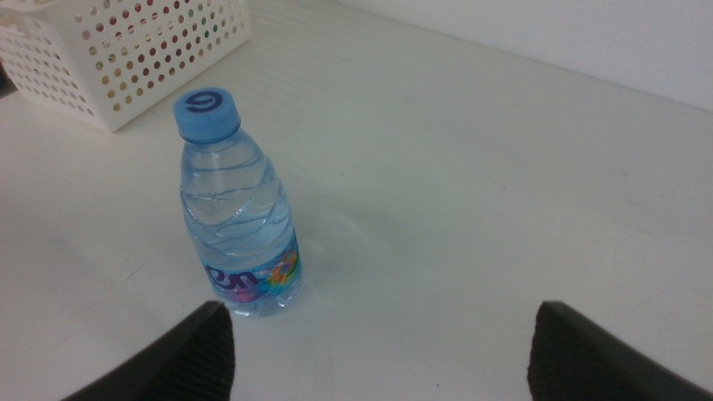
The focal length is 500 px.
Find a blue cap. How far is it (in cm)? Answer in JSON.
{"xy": [206, 116], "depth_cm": 25.8}
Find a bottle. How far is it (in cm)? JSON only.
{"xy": [236, 207], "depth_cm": 28.8}
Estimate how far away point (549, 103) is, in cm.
52.5
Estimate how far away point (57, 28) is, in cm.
43.7
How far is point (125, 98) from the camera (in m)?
0.530
